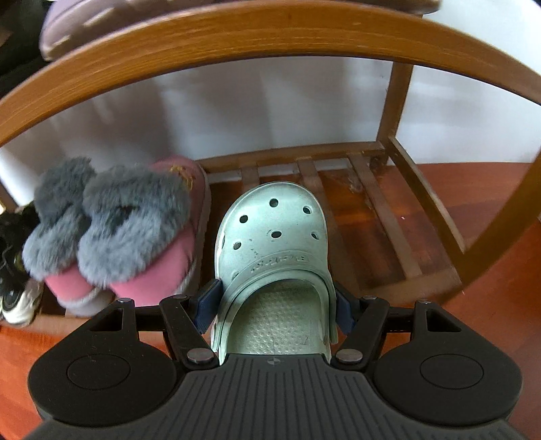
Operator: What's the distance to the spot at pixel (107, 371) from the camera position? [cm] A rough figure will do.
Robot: 5 centimetres
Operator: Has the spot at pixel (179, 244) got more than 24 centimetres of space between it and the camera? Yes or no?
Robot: no
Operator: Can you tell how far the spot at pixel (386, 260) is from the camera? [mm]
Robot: 266 millimetres
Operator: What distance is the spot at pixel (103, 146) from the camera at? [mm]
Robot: 270 millimetres
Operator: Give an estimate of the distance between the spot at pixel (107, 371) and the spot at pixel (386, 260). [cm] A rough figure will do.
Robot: 28 centimetres
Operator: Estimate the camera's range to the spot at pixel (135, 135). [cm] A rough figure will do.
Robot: 27 centimetres
